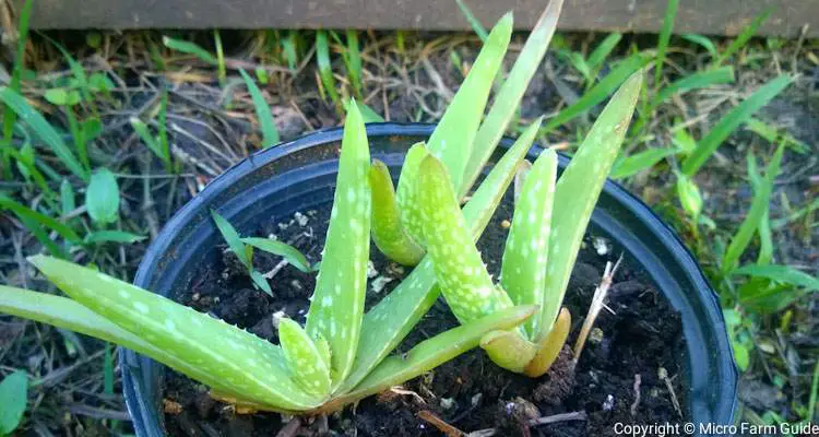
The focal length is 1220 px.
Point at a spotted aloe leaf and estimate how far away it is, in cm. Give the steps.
Pixel: (181, 337)
Edge pixels: (31, 260), (317, 404)
Size in pixels = sqrt((317 - 31)**2 + (404 - 260)**2) = 320 px
True size ~ 9.0 cm
Depth = focal length * true size / size in pixels = 1220 * 9.0 / 320 = 34.3 cm
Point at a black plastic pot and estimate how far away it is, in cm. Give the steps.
Pixel: (389, 141)
Edge pixels: (166, 228), (712, 294)
Size in pixels = sqrt((712 - 166)**2 + (294 - 228)**2) = 550 px
True size ~ 19.9 cm
Depth = focal length * true size / size in pixels = 1220 * 19.9 / 550 = 44.1 cm
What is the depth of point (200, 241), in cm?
44.4
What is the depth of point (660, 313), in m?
0.433
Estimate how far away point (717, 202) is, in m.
0.598
